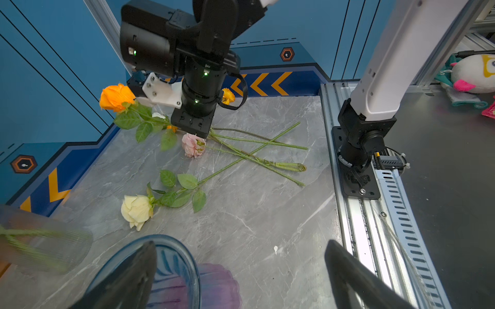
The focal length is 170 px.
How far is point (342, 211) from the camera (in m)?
0.361
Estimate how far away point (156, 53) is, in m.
0.205
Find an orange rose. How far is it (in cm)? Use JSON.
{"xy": [116, 94], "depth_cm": 37.2}
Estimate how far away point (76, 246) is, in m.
0.378
